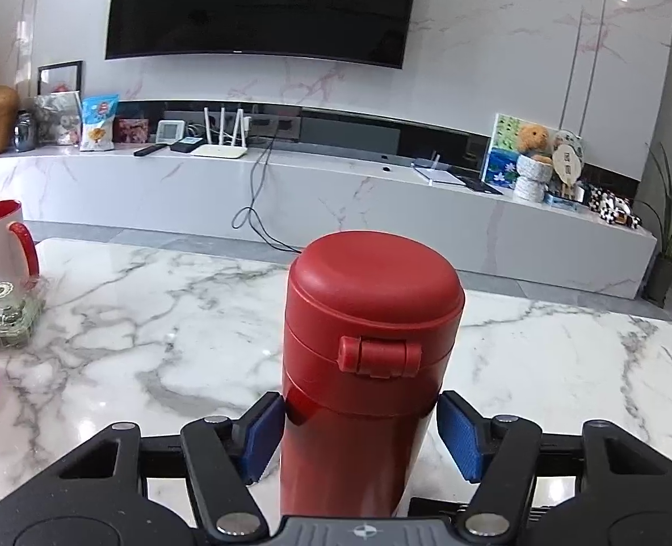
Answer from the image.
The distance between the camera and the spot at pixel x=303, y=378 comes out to 14 centimetres.
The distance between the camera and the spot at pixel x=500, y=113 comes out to 155 centimetres.
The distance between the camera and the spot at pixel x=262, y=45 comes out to 143 centimetres.
